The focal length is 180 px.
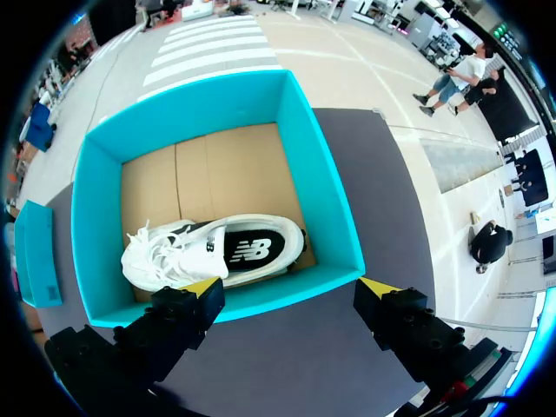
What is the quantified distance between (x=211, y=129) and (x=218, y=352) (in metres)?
0.416

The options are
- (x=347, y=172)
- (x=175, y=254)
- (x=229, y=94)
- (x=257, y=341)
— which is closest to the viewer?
(x=175, y=254)

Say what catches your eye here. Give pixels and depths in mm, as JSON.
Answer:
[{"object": "teal cardboard shoebox", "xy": [334, 217], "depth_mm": 208}, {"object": "white sneaker", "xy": [166, 257], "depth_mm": 187}]

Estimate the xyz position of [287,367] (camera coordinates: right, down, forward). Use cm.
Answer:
(-0.6, 29.1, 25.7)

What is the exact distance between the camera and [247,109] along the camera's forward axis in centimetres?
27.9

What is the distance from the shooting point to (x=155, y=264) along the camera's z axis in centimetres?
18.1

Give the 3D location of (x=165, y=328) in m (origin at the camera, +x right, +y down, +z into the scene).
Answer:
(-0.048, 0.045, 0.048)

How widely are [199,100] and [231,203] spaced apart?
0.182 m

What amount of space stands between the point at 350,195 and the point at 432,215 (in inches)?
62.98

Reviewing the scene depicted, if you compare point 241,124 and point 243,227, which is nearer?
point 243,227

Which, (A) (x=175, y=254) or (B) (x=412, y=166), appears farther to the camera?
(B) (x=412, y=166)

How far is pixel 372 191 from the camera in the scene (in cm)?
36.3

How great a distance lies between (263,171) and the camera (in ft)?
1.041

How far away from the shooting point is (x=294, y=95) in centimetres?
22.0

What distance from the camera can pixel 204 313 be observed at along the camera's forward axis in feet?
0.256

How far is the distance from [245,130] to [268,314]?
34.1 cm

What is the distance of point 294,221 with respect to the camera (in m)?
0.313

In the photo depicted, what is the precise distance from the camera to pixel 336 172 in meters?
0.193
